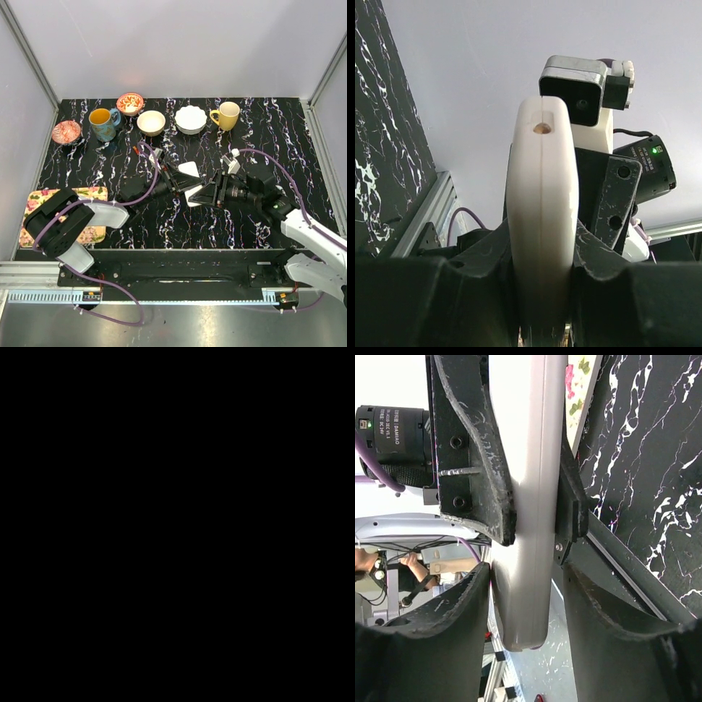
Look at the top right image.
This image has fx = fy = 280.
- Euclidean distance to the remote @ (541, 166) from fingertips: 9 cm.
